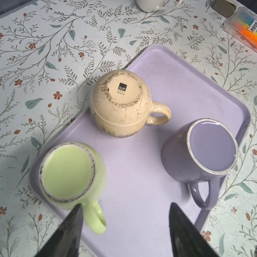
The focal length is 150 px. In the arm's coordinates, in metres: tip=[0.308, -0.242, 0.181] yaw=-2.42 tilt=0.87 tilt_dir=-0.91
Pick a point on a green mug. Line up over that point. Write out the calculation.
Green mug: at (70, 173)
Where the gripper would land: (115, 202)
Error right in the picture ≈ -0.051 m
Error up in the picture ≈ 0.030 m
Picture right, in the arm's axes = (cos(yaw), sin(yaw)) = (cos(-2.42), sin(-2.42)) = (-0.751, -0.661)
Picture up, in the arm's axes = (-sin(yaw), cos(yaw)) = (0.661, -0.751)
Move = error right × picture right + error up × picture up = -0.051 × (-0.751, -0.661) + 0.030 × (0.661, -0.751) = (0.058, 0.011) m
Goal = tip + move = (0.308, -0.242) + (0.058, 0.011) = (0.366, -0.231) m
Distance to move = √(0.058² + 0.011²) = 0.059 m
Lined up already (within 0.02 m)? 0.059 ≥ 0.02, so no
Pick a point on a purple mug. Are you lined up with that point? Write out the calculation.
Purple mug: at (211, 149)
Where the gripper would land: (115, 202)
Error right in the picture ≈ 0.126 m
Error up in the picture ≈ 0.063 m
Picture right, in the arm's axes = (cos(yaw), sin(yaw)) = (cos(-2.42), sin(-2.42)) = (-0.751, -0.661)
Picture up, in the arm's axes = (-sin(yaw), cos(yaw)) = (0.661, -0.751)
Move = error right × picture right + error up × picture up = 0.126 × (-0.751, -0.661) + 0.063 × (0.661, -0.751) = (-0.053, -0.131) m
Goal = tip + move = (0.308, -0.242) + (-0.053, -0.131) = (0.255, -0.373) m
Distance to move = √((-0.053)² + (-0.131)²) = 0.141 m
Lined up (within 0.02 m)? 0.141 ≥ 0.02, so no
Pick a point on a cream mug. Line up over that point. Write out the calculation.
Cream mug: at (120, 102)
Where the gripper would land: (115, 202)
Error right in the picture ≈ 0.001 m
Error up in the picture ≈ 0.119 m
Picture right, in the arm's axes = (cos(yaw), sin(yaw)) = (cos(-2.42), sin(-2.42)) = (-0.751, -0.661)
Picture up, in the arm's axes = (-sin(yaw), cos(yaw)) = (0.661, -0.751)
Move = error right × picture right + error up × picture up = 0.001 × (-0.751, -0.661) + 0.119 × (0.661, -0.751) = (0.078, -0.090) m
Goal = tip + move = (0.308, -0.242) + (0.078, -0.090) = (0.386, -0.332) m
Distance to move = √(0.078² + (-0.090)²) = 0.119 m
Lined up already (within 0.02 m)? 0.119 ≥ 0.02, so no
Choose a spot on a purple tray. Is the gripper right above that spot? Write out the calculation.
Purple tray: at (178, 84)
Where the gripper would land: (115, 202)
Error right in the picture ≈ 0.137 m
Error up in the picture ≈ 0.223 m
Picture right, in the arm's axes = (cos(yaw), sin(yaw)) = (cos(-2.42), sin(-2.42)) = (-0.751, -0.661)
Picture up, in the arm's axes = (-sin(yaw), cos(yaw)) = (0.661, -0.751)
Move = error right × picture right + error up × picture up = 0.137 × (-0.751, -0.661) + 0.223 × (0.661, -0.751) = (0.045, -0.258) m
Goal = tip + move = (0.308, -0.242) + (0.045, -0.258) = (0.353, -0.500) m
Distance to move = √(0.045² + (-0.258)²) = 0.262 m
Lined up (within 0.02 m)? 0.262 ≥ 0.02, so no
